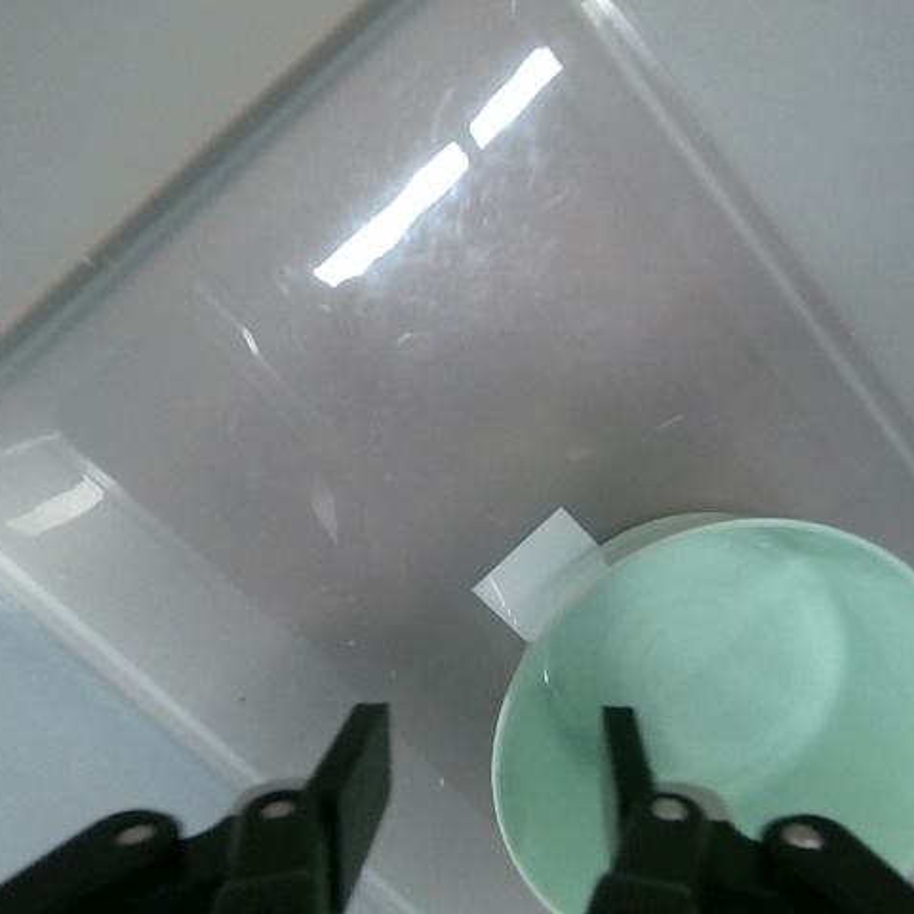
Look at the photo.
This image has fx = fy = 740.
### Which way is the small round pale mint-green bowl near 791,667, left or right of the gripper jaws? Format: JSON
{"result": "right"}

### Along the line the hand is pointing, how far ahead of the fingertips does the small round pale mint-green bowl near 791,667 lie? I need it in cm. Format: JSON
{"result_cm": 6.0}

